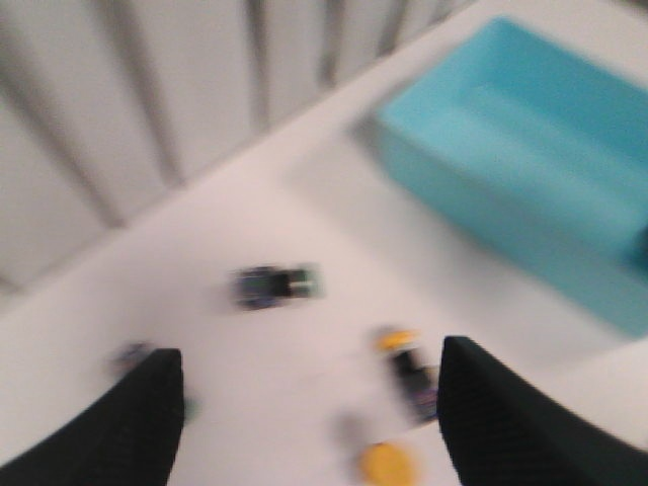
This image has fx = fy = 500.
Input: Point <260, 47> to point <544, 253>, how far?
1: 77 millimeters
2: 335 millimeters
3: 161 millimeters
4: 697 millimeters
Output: 2
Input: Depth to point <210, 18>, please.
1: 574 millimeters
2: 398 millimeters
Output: 2
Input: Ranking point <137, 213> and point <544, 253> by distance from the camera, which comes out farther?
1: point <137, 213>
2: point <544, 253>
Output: 1
